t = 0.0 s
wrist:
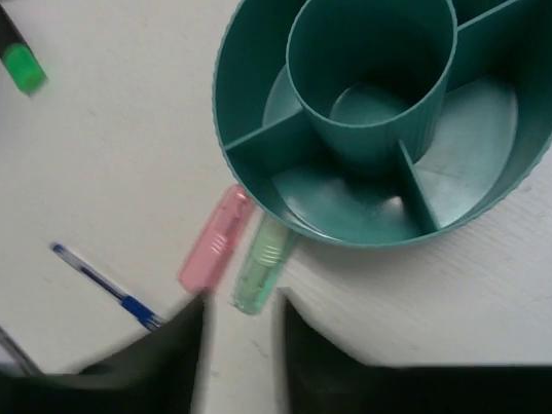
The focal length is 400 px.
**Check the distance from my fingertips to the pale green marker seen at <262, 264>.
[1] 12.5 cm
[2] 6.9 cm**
1

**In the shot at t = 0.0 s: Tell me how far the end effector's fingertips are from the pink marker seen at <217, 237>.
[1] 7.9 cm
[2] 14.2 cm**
2

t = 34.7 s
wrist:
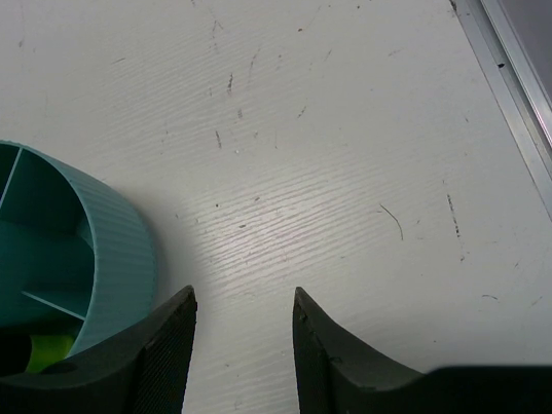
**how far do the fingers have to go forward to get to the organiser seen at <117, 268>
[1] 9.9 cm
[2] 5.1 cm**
2

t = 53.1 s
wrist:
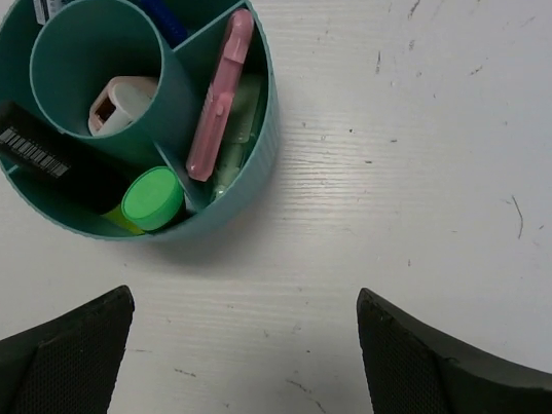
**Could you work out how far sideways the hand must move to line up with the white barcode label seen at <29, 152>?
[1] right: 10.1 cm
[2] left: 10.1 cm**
2

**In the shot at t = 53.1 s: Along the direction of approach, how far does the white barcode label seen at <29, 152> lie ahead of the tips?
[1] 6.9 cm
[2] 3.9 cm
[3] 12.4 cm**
1

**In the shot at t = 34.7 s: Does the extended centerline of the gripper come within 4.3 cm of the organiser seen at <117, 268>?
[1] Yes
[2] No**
2

